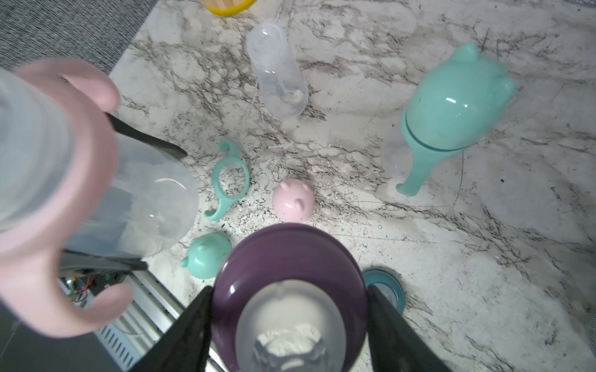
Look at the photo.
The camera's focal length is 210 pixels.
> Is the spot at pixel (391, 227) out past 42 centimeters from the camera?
nope
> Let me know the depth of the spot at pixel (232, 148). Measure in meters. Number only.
0.36
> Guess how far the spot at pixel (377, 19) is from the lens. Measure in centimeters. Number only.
39
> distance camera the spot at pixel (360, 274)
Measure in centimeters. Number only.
8
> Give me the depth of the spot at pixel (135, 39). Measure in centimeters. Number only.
53
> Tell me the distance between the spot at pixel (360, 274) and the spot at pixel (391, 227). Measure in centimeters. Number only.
26
